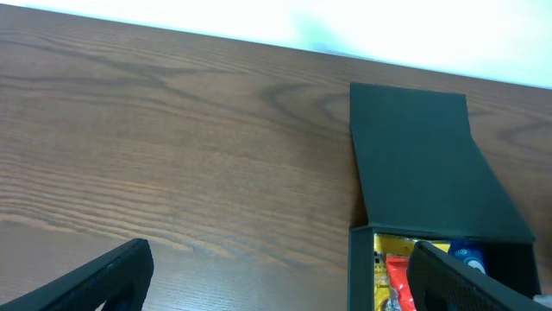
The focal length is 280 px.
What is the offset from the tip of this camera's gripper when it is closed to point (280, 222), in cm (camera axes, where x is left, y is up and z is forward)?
(-0.4, -6.1, 30.5)

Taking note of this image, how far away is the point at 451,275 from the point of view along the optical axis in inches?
2.83

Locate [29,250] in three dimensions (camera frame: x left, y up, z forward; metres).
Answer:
(0.333, -0.128, 0.371)

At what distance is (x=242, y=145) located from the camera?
17.04 inches

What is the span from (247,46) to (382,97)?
249 millimetres

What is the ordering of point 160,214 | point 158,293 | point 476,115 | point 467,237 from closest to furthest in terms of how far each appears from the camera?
point 467,237 < point 158,293 < point 160,214 < point 476,115

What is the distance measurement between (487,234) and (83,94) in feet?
1.99

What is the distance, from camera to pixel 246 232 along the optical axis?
393mm

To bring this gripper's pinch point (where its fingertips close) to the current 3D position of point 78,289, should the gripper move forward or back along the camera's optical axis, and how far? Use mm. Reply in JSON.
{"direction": "back", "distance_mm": 33}

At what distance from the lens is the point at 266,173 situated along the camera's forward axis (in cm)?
42.1

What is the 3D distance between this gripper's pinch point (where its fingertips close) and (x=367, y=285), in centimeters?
27.6

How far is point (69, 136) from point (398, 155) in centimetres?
49.5

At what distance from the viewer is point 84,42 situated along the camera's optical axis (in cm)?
47.5

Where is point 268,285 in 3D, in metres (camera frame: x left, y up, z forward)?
(0.013, -0.174, 0.374)

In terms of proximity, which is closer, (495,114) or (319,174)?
(319,174)

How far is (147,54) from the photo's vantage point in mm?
474

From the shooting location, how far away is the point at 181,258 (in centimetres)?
37.9

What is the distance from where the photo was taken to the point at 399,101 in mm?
469

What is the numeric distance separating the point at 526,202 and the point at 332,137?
31.5 cm

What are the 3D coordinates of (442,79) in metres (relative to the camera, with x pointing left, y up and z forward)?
(-0.289, 0.135, 0.491)

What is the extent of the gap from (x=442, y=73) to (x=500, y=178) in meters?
0.20

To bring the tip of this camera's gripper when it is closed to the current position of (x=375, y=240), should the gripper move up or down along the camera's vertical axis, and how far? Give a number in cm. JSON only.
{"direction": "down", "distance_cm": 7.3}

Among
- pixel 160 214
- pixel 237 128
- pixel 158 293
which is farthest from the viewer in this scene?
pixel 237 128

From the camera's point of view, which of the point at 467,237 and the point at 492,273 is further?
the point at 492,273

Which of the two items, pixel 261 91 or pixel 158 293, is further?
pixel 261 91

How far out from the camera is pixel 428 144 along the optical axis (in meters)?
0.43
